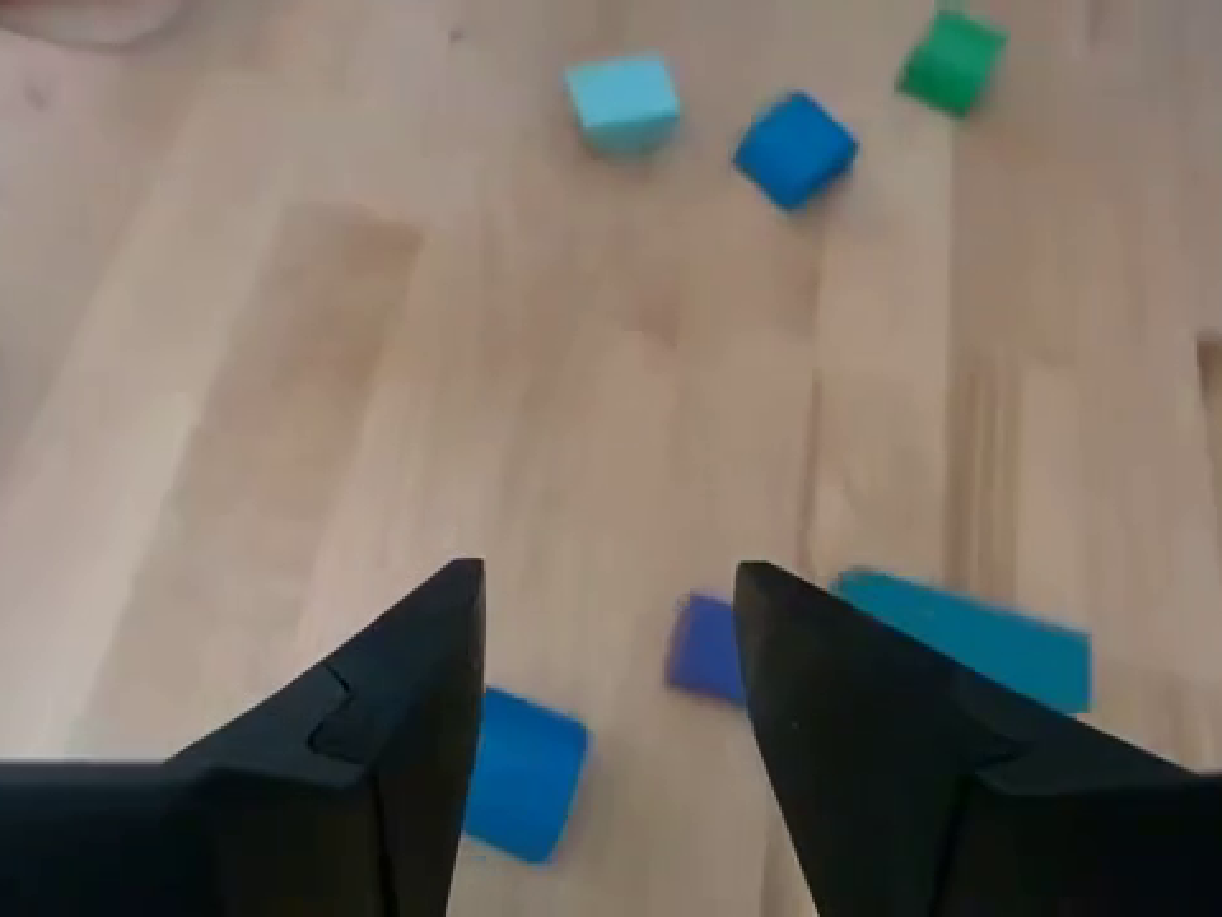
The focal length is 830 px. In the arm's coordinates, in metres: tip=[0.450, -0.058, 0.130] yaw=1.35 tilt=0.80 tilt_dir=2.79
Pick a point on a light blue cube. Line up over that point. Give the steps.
Light blue cube: pixel (619, 87)
Going straight down, the gripper lands at: (519, 728)
Gap right in the image ≈ 0.033 m
Gap up in the image ≈ 0.219 m
Image right, in the arm's axes = (cos(yaw), sin(yaw)) = (cos(1.35), sin(1.35)) = (0.219, 0.976)
Image up, in the arm's axes = (-sin(yaw), cos(yaw)) = (-0.976, 0.219)
Move = gap right · image right + gap up · image up = 0.033 · (0.219, 0.976) + 0.219 · (-0.976, 0.219) = (-0.207, 0.080) m
Goal = tip + move = (0.450, -0.058) + (-0.207, 0.080) = (0.243, 0.022) m
Length of the move = √((-0.207)² + 0.080²) = 0.222 m
Lined up before the move (within 0.02 m)? 0.222 ≥ 0.02, so no
